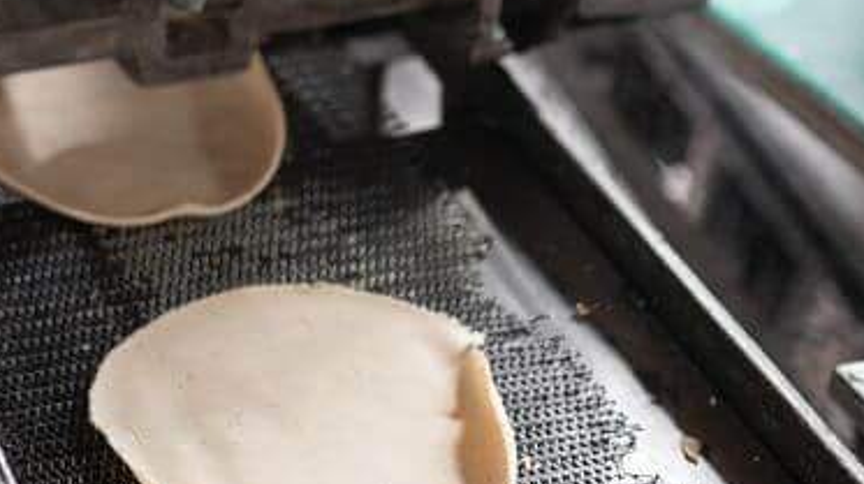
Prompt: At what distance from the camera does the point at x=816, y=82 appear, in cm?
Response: Roughly 133.8 cm from the viewpoint.

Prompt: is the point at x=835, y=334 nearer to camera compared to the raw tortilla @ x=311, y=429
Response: No

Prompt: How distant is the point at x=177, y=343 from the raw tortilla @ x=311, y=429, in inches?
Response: They're about 2.1 in apart.

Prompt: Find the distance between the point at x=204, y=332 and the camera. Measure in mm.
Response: Around 1107 mm.

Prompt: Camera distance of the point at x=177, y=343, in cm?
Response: Close to 110.0 cm.

